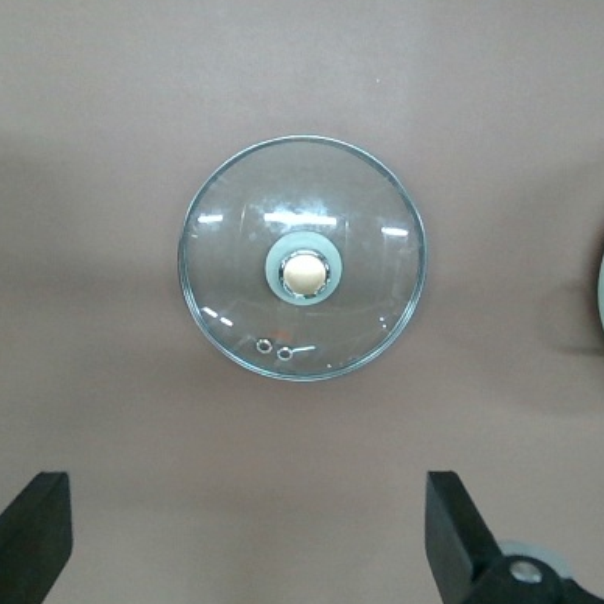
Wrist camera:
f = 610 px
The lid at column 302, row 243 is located 40 cm from the end effector's fingertips.
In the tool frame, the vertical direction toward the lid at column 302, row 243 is up.
